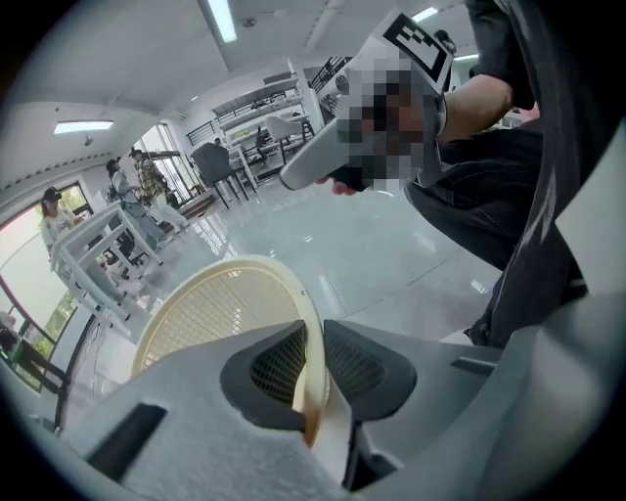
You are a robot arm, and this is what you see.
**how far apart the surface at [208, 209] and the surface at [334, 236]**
293.8 cm

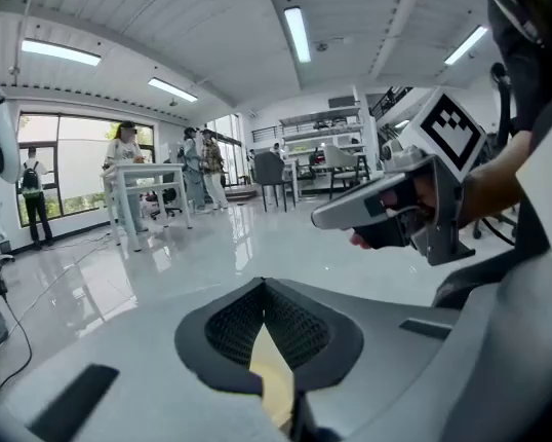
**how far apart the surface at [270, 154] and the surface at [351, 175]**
98.2 cm

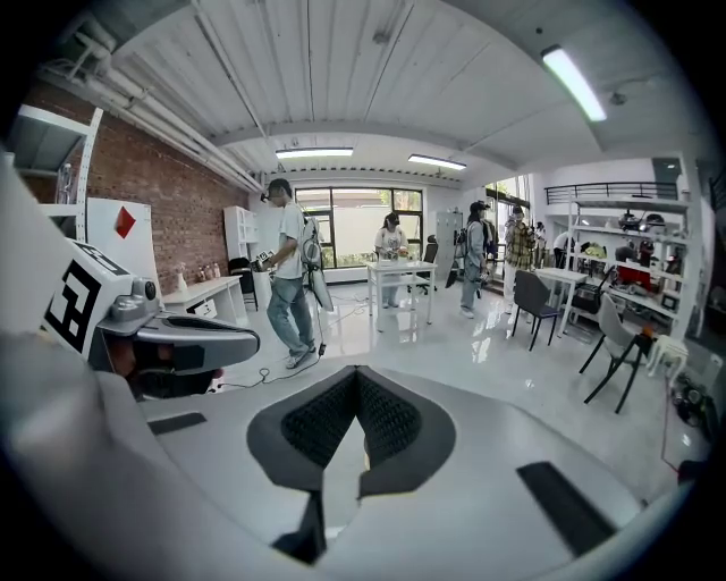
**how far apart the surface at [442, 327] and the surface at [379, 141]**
321.6 cm

